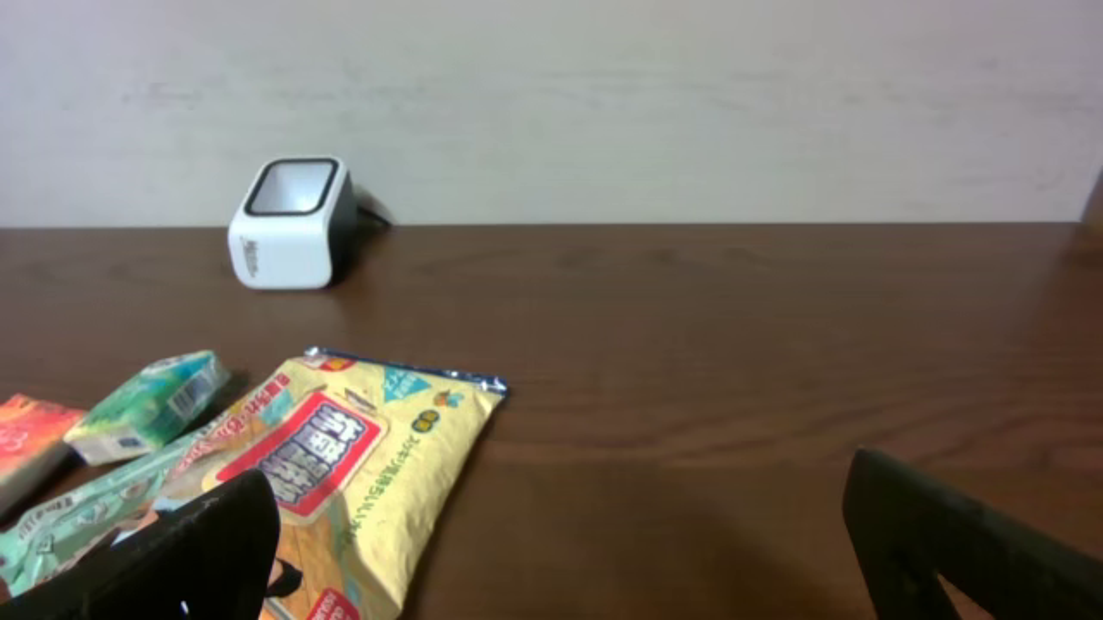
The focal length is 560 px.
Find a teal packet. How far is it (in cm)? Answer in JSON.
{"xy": [140, 419], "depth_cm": 30.5}
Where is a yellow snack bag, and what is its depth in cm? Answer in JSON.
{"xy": [354, 429], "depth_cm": 29.1}
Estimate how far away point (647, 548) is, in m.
0.269
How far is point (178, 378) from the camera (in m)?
0.331
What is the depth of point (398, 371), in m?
0.344
